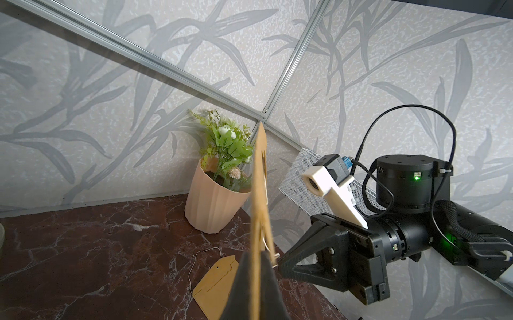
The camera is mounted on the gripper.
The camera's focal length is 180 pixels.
Give the lateral move that would center the gripper on the potted plant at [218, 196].
A) 10.9cm left B) 10.9cm right

A

Would moving the gripper 80cm in its pointing direction leave it still before the potted plant?
A) No B) Yes

A

